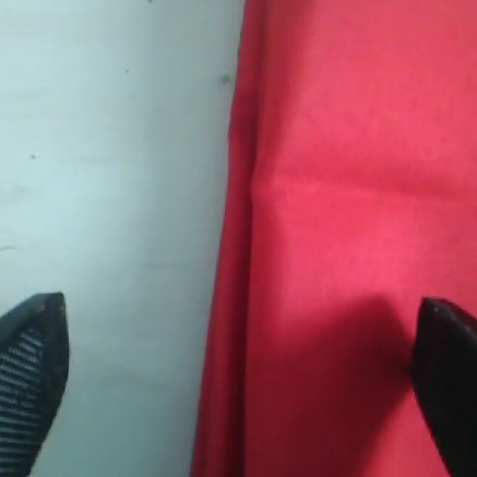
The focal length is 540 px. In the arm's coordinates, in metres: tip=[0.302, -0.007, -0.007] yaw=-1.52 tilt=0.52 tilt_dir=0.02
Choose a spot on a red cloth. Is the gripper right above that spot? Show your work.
Red cloth: pixel (412, 121)
Where the gripper would land: (247, 330)
Error right in the image ≈ 0.042 m
Error up in the image ≈ 0.051 m
Image right, in the arm's axes = (cos(yaw), sin(yaw)) = (cos(-1.52), sin(-1.52)) = (0.051, -0.999)
Image up, in the arm's axes = (-sin(yaw), cos(yaw)) = (0.999, 0.051)
Move = error right × image right + error up × image up = 0.042 × (0.051, -0.999) + 0.051 × (0.999, 0.051) = (0.053, -0.039) m
Goal = tip + move = (0.302, -0.007) + (0.053, -0.039) = (0.355, -0.046) m
Length of the move = √(0.053² + (-0.039)²) = 0.066 m
Lined up (within 0.02 m)? 0.066 ≥ 0.02, so no
